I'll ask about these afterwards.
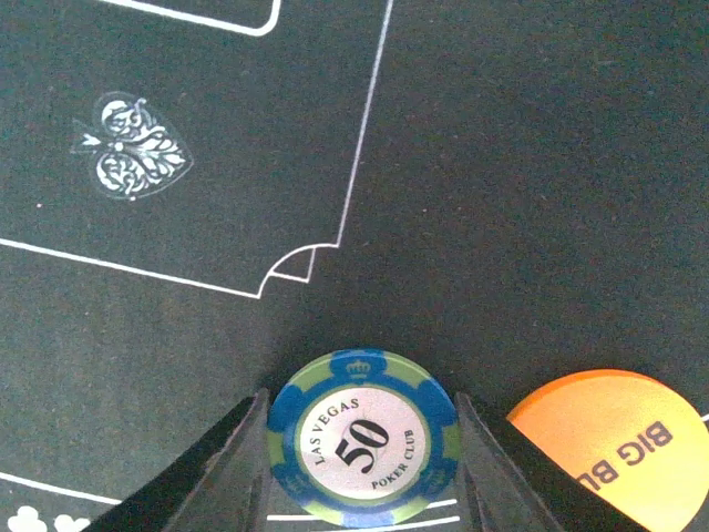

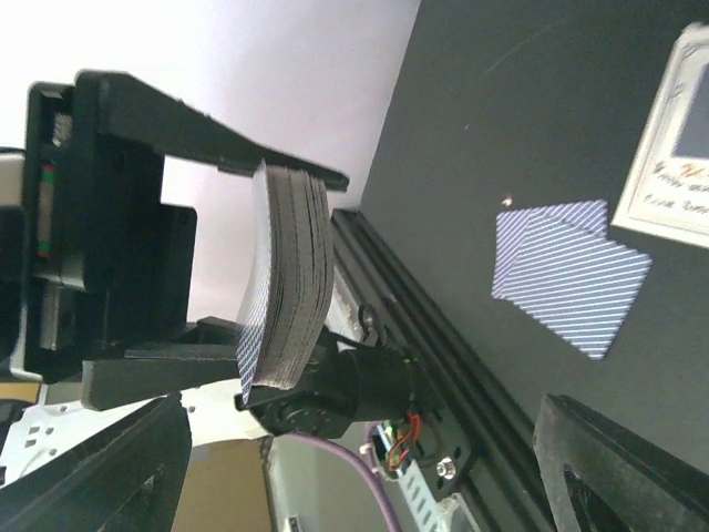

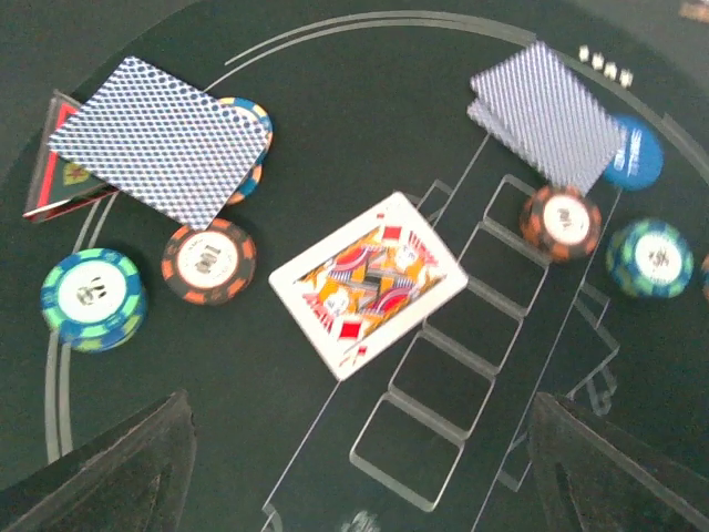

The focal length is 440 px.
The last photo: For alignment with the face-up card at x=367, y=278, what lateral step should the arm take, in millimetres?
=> The horizontal offset in the image from the tool tip to the face-up card at x=367, y=278 is 4 mm to the right.
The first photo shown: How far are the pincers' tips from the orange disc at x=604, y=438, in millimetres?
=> The orange disc at x=604, y=438 is located 52 mm from the end effector's fingertips.
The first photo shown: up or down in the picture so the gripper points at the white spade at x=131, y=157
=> As shown by the wrist cam, the gripper reaches the white spade at x=131, y=157 in aim by moving up.
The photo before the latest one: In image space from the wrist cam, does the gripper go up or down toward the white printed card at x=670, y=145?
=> In the camera picture, the vertical way to aim at the white printed card at x=670, y=145 is up.
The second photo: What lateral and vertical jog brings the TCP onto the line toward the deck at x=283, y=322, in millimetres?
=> The lateral and vertical move bringing the gripper in line with the deck at x=283, y=322 is 21 mm to the left and 9 mm up.
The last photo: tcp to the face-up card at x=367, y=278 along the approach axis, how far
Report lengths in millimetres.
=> Looking down the gripper's axis, the fingertips are behind the face-up card at x=367, y=278 by 123 mm.
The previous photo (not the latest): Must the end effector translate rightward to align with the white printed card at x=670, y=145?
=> Yes
